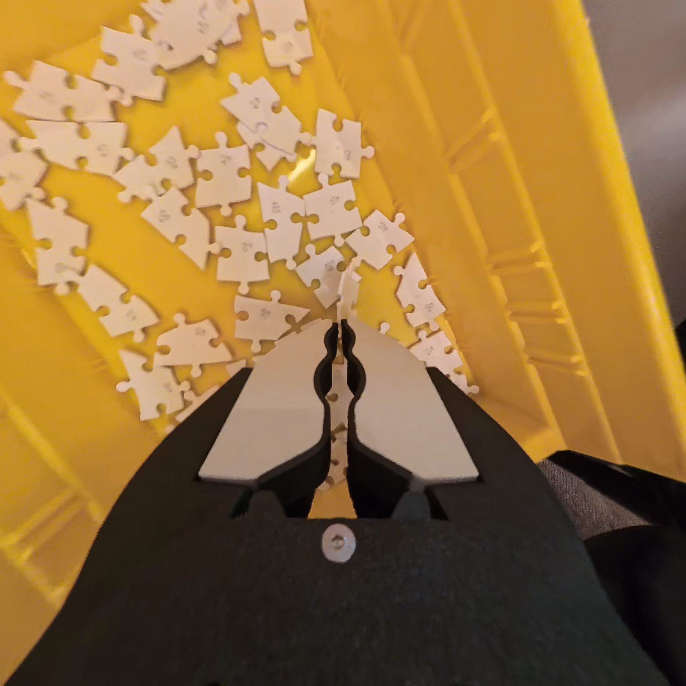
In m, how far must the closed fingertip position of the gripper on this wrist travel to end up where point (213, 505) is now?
0.098

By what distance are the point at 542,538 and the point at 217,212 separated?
0.177m

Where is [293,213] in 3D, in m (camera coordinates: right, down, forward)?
(-0.027, -0.070, 0.156)

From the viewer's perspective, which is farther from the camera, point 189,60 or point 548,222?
point 189,60

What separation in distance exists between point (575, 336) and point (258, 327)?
144 mm

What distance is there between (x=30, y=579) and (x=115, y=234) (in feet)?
0.464

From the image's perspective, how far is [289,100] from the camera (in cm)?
14.9

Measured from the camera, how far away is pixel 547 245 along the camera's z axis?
10.0cm

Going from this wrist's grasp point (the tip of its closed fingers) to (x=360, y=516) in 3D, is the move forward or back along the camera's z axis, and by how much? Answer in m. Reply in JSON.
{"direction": "forward", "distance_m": 0.019}

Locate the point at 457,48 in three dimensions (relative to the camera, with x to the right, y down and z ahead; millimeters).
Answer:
(37, -95, 93)

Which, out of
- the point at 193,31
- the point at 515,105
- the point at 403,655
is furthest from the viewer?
the point at 193,31

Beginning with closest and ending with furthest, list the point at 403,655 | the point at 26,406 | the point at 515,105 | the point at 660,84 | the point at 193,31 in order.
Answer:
the point at 403,655 < the point at 515,105 < the point at 26,406 < the point at 193,31 < the point at 660,84

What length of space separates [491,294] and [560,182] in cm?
5.5

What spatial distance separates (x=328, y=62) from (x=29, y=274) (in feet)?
0.601

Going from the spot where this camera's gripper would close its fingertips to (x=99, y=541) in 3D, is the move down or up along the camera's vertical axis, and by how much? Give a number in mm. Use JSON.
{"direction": "down", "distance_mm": 46}

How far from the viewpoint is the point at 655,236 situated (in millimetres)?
195

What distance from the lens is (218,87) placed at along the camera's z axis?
14.4 cm

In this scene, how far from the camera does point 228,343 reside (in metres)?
0.161

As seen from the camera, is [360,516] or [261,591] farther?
[360,516]

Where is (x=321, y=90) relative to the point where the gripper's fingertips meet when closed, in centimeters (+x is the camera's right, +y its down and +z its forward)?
(-1.0, -12.3, 0.8)

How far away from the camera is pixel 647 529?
0.783ft

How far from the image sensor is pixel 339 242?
0.160 m

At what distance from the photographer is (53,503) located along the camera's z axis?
10.4cm

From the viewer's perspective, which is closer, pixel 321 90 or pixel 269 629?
pixel 269 629

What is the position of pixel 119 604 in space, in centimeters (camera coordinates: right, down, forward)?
(-3.3, 3.8, 4.2)

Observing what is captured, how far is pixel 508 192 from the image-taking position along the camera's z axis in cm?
10.2

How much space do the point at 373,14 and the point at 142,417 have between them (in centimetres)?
21.4
